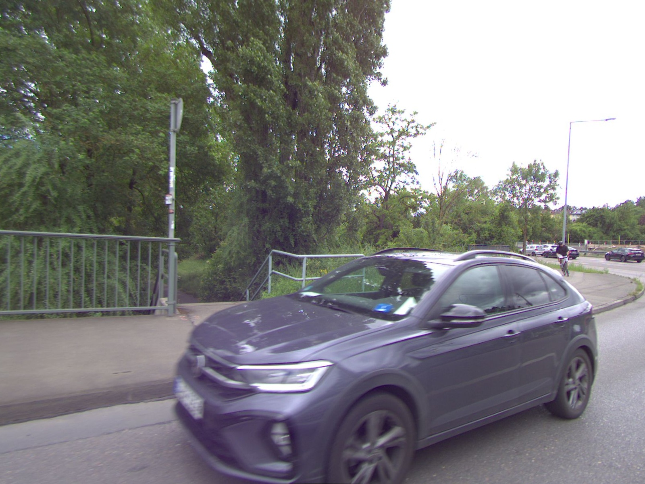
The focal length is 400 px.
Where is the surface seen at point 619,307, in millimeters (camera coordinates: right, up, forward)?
(8497, -1797, 11441)

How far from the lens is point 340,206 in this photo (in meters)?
11.8

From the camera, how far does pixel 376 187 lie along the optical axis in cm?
3358

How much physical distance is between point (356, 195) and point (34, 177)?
29.5 ft

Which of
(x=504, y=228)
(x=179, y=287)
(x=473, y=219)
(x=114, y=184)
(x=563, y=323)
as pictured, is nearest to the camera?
(x=563, y=323)

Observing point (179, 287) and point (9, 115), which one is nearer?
point (9, 115)

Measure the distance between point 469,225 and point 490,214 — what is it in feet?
7.38

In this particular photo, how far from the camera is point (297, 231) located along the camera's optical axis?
11391mm

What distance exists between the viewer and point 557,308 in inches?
140

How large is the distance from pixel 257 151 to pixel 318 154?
199 cm

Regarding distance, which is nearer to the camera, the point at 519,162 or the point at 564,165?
the point at 564,165

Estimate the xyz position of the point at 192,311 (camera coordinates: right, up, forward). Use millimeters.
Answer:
(-2116, -1090, 6411)

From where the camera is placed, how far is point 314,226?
12.1m

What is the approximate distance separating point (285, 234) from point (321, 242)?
1.26 metres

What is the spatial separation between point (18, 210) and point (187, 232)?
6900 millimetres

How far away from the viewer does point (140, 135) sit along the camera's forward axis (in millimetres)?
8133

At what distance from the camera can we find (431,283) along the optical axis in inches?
191

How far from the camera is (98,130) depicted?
750 centimetres

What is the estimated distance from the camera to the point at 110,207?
30.1 ft

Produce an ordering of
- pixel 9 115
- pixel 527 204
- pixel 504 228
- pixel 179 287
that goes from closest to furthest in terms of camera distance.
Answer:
pixel 9 115 < pixel 504 228 < pixel 527 204 < pixel 179 287

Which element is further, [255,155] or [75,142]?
[255,155]

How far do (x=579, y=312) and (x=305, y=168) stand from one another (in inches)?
346

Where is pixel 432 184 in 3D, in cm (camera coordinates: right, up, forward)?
(724, 366, 2629)
